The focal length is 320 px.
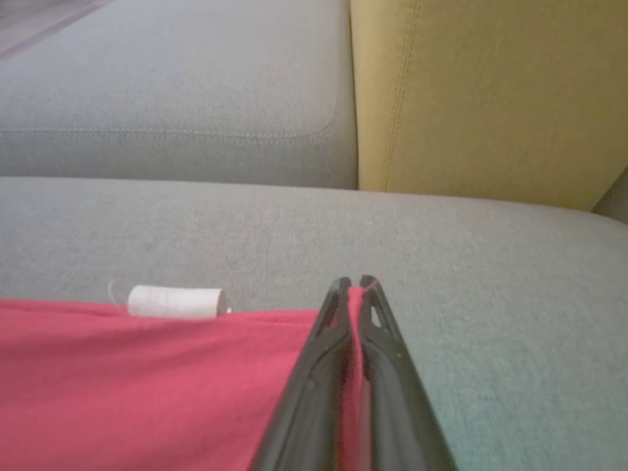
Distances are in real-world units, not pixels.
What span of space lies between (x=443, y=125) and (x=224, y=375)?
0.29 meters

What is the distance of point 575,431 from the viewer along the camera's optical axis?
0.13m

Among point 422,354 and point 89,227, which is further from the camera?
point 89,227

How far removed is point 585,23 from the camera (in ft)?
0.76

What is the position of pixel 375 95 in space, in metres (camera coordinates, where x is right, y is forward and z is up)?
(0.067, 0.355, 0.151)

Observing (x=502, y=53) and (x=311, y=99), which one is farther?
(x=311, y=99)

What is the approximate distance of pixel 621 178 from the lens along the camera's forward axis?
342 mm

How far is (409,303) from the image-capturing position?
0.18 m

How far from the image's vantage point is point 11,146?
0.42 meters

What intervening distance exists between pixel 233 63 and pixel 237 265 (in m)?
0.39

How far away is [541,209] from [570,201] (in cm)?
12.3

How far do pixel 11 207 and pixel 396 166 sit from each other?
1.099 ft

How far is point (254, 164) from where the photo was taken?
41.3 centimetres

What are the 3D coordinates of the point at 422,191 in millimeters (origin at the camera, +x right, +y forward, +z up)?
(125, 364, 50)

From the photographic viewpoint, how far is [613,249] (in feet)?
0.76

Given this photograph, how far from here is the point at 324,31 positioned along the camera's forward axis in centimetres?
66.1

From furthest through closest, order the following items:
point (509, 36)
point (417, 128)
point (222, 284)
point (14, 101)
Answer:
point (14, 101) → point (417, 128) → point (509, 36) → point (222, 284)

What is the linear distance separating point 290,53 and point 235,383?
20.84 inches

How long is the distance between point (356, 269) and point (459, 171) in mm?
209

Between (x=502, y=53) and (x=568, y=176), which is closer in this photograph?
(x=502, y=53)

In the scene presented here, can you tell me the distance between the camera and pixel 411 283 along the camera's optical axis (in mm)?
192

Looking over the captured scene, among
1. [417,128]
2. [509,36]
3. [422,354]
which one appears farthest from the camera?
[417,128]

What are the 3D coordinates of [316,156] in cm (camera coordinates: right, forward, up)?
(0.4, 42.4, 10.1)
